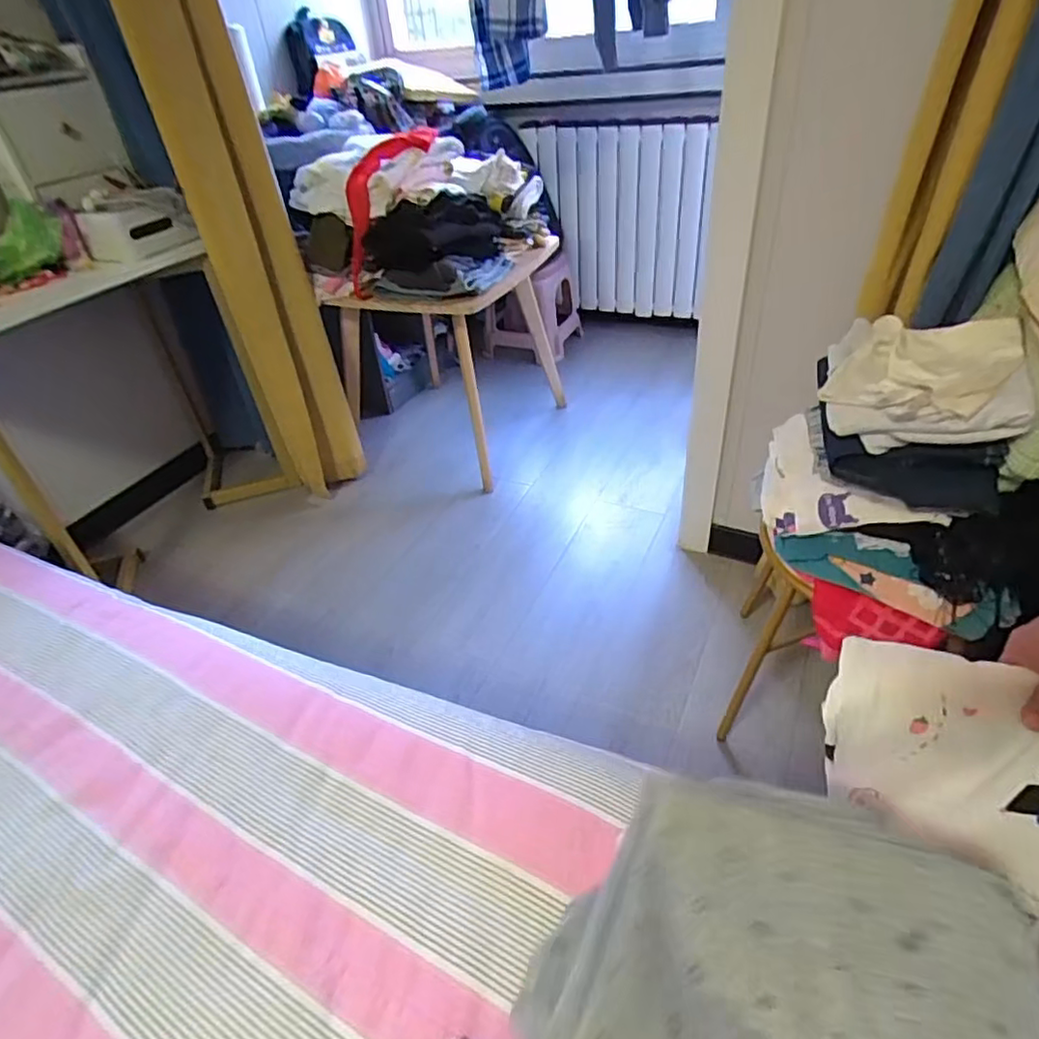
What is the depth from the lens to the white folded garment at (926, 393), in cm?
80.2
